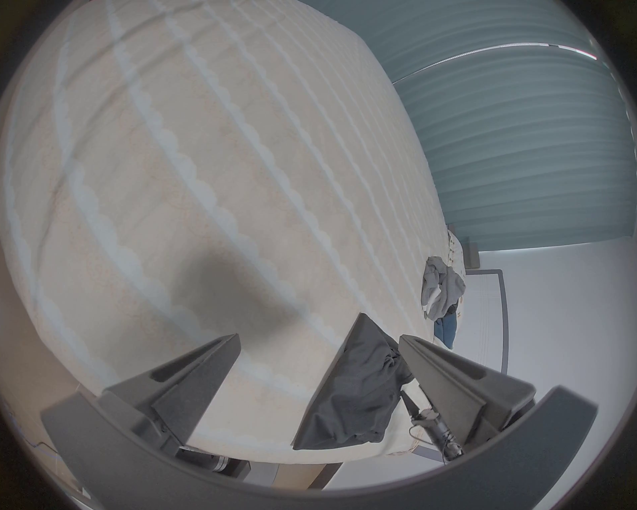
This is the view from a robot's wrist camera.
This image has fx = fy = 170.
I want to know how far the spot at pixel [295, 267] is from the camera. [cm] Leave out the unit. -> 18.1
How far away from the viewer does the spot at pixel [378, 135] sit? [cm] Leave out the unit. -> 37.1
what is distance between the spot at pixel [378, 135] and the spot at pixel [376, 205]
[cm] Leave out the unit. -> 21.9
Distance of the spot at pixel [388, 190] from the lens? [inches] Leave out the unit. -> 14.4
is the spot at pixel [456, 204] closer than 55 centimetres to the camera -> nope
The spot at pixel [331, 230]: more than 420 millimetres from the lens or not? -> nope
